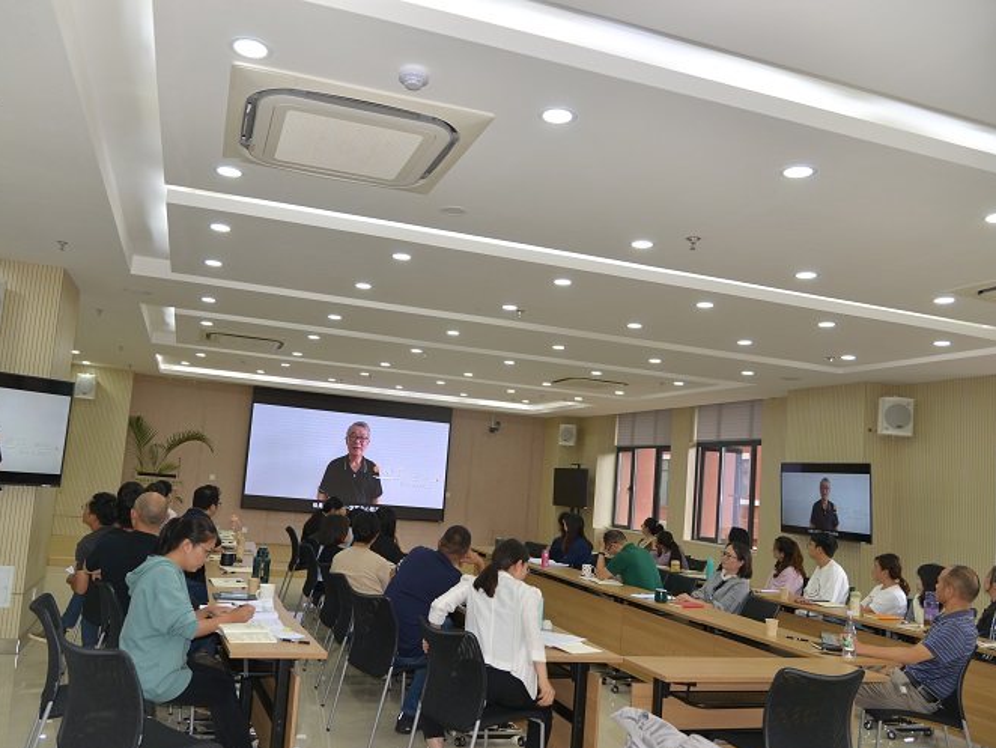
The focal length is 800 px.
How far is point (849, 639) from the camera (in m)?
4.285
